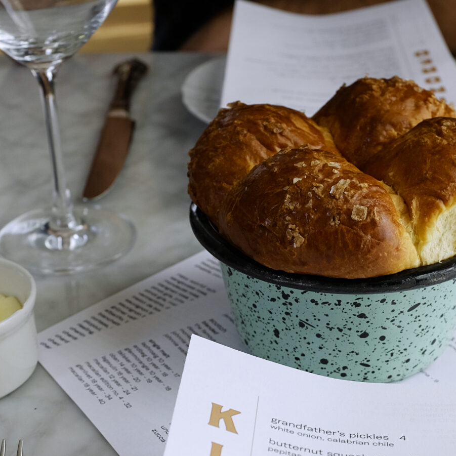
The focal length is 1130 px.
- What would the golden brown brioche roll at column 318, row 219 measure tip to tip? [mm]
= 71
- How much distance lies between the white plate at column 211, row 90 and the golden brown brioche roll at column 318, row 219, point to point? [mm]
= 328
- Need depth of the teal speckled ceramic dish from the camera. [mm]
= 452
